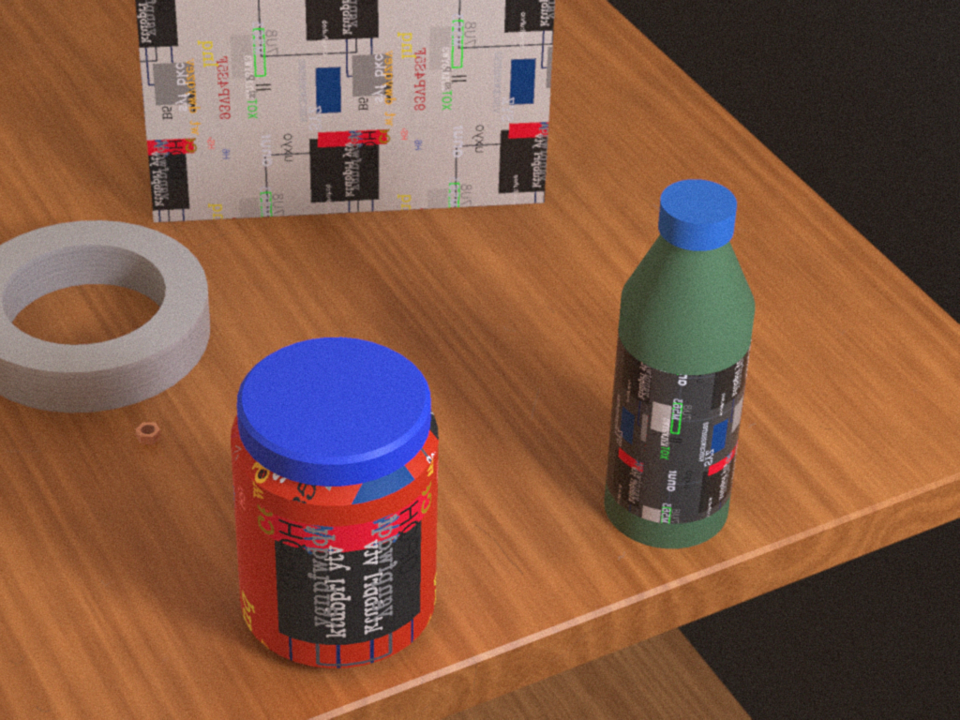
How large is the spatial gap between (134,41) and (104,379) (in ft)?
1.036

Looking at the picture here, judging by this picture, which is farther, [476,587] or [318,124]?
[318,124]

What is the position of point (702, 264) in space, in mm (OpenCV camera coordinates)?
(87, -37, 888)

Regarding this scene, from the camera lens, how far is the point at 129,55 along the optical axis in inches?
49.58

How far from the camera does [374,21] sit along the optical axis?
1.079 m

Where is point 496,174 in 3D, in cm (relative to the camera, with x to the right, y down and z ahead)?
(0.8, -9.4, 114.6)

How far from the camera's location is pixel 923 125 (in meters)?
1.384

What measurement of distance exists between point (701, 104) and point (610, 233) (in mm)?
132

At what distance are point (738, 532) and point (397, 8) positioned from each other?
30.2cm

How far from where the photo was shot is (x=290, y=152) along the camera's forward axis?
1122 mm

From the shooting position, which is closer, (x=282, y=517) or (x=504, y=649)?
(x=282, y=517)

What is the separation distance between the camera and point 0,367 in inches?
40.30

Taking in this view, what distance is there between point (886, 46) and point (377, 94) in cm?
42.3

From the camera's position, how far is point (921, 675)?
1.577m

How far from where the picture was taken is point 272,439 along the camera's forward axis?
845mm

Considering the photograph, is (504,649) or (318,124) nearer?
(504,649)

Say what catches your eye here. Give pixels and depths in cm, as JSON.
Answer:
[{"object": "bottle", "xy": [680, 374], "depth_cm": 90.7}]

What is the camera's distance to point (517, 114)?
44.24 inches
